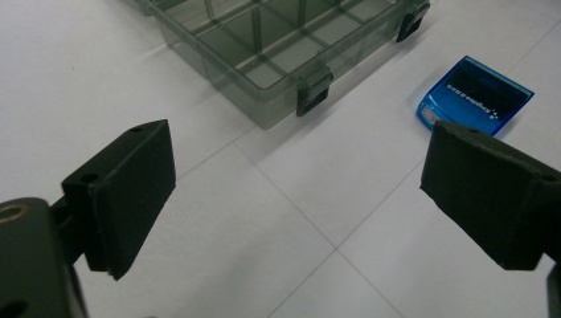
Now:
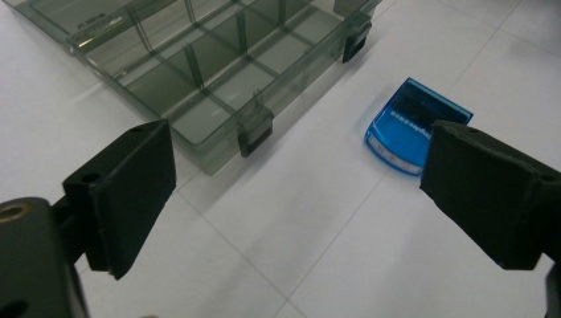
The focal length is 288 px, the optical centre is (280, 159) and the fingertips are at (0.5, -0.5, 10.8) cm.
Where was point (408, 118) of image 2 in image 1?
[465, 92]
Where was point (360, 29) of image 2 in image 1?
[419, 8]
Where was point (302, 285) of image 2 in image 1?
[351, 237]
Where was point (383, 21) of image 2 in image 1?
[436, 10]
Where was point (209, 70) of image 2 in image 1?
[266, 40]
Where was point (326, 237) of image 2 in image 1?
[376, 197]
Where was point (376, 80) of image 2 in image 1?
[429, 60]
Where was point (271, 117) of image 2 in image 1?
[330, 78]
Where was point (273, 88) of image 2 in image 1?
[329, 54]
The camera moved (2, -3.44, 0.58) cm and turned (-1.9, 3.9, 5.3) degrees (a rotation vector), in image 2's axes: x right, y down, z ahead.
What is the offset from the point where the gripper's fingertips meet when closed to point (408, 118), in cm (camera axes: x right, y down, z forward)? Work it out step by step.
Same point in image 1: (465, 92)
Lens distortion: small
Without the rotation = (465, 92) rotated by (1.9, -3.9, -5.3) degrees = (433, 69)
Disparity in y = 69 - 118 = -49 px
Pixels from centre = 69 - 159 = -90 px
Depth = (focal length × move down - pixels from centre × move ahead) / disparity = (288 × (-3.44) - (-90) × 0.58) / (-49) = (-990.72 - (-52.2)) / (-49) = -938.52 / (-49) = 19.2 cm
Right of the camera = (x - centre x) × depth / focal length = (408 - 280) × 19.2 / 288 = 8.5 cm
Down from the camera = (y - centre y) × depth / focal length = (118 - 159) × 19.2 / 288 = -2.7 cm
Offset = (right, down, depth) - fingertips = (8.5, -2.7, 19.2) - (0.5, -0.5, 10.8) = (8.0, -2.2, 8.4) cm
Between the fingers? no
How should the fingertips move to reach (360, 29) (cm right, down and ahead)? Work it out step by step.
Same point in image 1: (419, 8)
Lens distortion: small
Without the rotation = (419, 8) rotated by (1.9, -3.9, -5.3) degrees = (383, -11)
Disparity in y = -11 - 29 = -40 px
Pixels from centre = -11 - 159 = -170 px
Depth = (focal length × move down - pixels from centre × move ahead) / disparity = (288 × (-3.44) - (-170) × 0.58) / (-40) = (-990.72 - (-98.6)) / (-40) = -892.12 / (-40) = 22.3 cm
Right of the camera = (x - centre x) × depth / focal length = (360 - 280) × 22.3 / 288 = 6.2 cm
Down from the camera = (y - centre y) × depth / focal length = (29 - 159) × 22.3 / 288 = -10.1 cm
Offset = (right, down, depth) - fingertips = (6.2, -10.1, 22.3) - (0.5, -0.5, 10.8) = (5.7, -9.6, 11.5) cm
Between the fingers? no
